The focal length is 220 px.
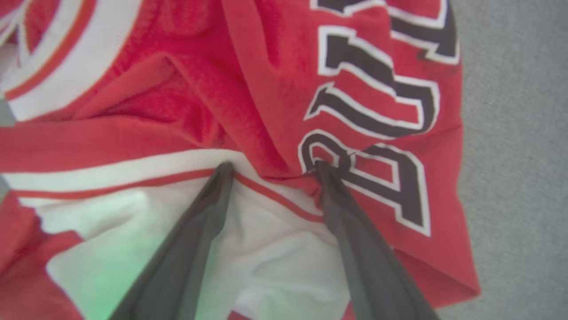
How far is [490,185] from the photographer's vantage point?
0.113m

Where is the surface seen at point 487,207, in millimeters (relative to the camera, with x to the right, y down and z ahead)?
(114, 30, 115)

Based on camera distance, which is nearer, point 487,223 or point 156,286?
point 156,286

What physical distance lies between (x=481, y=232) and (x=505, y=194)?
0.025 meters

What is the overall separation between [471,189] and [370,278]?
0.094 m

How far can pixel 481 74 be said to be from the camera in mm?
102

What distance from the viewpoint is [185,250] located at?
6.5 centimetres

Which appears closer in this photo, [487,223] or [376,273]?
[376,273]

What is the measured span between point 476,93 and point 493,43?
0.026 metres

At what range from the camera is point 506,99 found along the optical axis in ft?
0.346

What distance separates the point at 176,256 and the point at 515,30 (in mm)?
180

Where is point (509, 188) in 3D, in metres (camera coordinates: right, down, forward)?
(0.127, 0.019, 0.114)

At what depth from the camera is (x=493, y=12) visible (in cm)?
9.8

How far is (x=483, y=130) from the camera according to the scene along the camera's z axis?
0.351ft

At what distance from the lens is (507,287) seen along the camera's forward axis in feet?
0.422

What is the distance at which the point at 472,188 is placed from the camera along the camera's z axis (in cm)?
11.2

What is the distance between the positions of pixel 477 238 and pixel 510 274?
0.144ft

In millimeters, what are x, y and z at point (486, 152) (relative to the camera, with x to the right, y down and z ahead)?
(107, -1, 109)

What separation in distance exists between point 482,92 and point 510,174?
0.166ft

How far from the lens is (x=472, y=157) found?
10.9 cm
